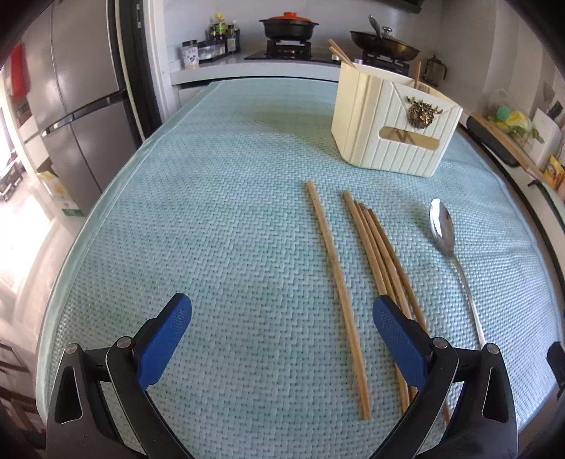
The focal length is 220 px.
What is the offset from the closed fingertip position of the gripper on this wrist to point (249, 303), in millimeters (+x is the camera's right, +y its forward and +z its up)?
(-23, 26, -18)

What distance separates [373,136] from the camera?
0.743 feet

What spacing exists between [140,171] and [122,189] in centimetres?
3.8

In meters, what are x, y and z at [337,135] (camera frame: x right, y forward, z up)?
(0.083, 0.291, 0.145)

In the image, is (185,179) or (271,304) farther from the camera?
(185,179)

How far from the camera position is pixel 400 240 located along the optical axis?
0.639 feet

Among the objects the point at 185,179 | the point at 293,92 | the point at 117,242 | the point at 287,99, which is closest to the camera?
the point at 117,242

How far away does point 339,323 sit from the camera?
5.80 inches

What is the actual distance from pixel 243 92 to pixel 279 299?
519 mm

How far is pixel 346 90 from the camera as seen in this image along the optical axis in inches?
9.12

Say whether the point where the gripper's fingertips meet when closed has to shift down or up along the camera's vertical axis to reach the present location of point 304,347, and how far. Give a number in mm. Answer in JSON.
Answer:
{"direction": "down", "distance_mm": 44}

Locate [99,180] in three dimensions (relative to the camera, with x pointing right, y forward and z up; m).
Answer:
(-0.968, 0.836, 0.282)

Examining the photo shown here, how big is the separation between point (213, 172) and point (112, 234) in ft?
0.47

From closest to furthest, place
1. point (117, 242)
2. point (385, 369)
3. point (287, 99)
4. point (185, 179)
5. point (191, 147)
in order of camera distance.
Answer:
point (385, 369) < point (117, 242) < point (185, 179) < point (191, 147) < point (287, 99)

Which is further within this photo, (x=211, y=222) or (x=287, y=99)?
(x=287, y=99)

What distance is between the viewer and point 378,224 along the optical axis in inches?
8.00

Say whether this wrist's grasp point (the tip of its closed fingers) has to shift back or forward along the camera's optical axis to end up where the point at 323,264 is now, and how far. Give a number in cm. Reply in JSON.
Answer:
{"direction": "forward", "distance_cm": 4.8}

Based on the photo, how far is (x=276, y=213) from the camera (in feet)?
0.69

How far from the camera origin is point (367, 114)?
8.17 inches

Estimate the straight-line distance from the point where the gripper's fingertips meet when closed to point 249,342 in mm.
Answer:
47

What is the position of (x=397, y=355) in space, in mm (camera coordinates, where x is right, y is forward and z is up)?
(51, 75, -53)

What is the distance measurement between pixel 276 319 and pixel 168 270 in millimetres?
100

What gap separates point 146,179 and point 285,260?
21.6cm

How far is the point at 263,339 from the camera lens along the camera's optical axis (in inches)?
5.51

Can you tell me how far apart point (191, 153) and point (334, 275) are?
0.26 meters

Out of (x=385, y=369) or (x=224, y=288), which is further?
(x=224, y=288)

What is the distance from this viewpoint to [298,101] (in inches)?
16.45
